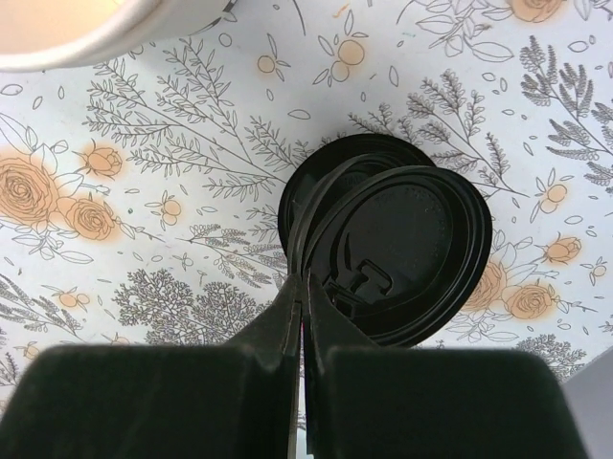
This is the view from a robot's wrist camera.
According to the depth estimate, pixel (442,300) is 20.4 centimetres from the camera.
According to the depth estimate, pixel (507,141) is 19.9 centimetres from the camera.
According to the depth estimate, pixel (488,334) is 25.3 centimetres from the camera.
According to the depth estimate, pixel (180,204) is 22.0 centimetres from the camera.
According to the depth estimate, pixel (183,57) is 18.6 centimetres from the camera.
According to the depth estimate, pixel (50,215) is 22.6 centimetres from the camera.
